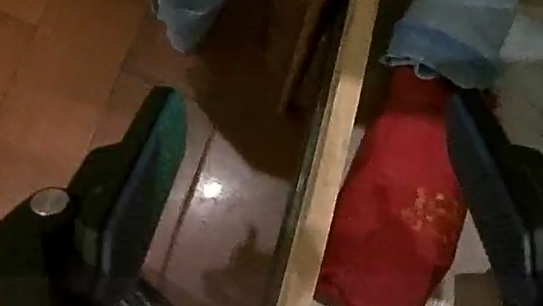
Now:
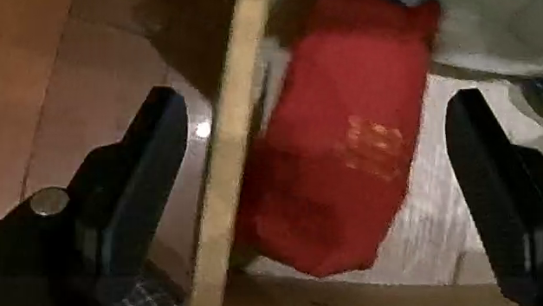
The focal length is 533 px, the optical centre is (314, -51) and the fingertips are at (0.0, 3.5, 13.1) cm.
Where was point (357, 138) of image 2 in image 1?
[421, 205]
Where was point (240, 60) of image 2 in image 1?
[334, 134]
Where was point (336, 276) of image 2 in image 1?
out of view
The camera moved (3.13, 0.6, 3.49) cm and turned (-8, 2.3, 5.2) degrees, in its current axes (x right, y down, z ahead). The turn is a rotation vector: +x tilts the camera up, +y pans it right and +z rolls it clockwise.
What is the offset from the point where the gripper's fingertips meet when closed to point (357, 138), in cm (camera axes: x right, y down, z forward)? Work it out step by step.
Match in image 1: (421, 205)
Lens distortion: too large to triangulate
Depth ≈ 19.9 cm
Right of the camera ≈ 1.7 cm
Down from the camera ≈ 7.4 cm
Offset = (right, down, depth) - fingertips = (1.7, 7.4, 19.9) - (0.0, 3.5, 13.1) = (1.7, 3.9, 6.8) cm
Would the fingertips close on that exact spot? no
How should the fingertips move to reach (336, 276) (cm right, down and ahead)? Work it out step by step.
Match in image 1: out of view, so can't triangulate
Depth ≈ 21.4 cm
Right of the camera ≈ 1.0 cm
Down from the camera ≈ 15.1 cm
Offset = (right, down, depth) - fingertips = (1.0, 15.1, 21.4) - (0.0, 3.5, 13.1) = (1.0, 11.6, 8.3) cm
Would the fingertips close on that exact spot? no
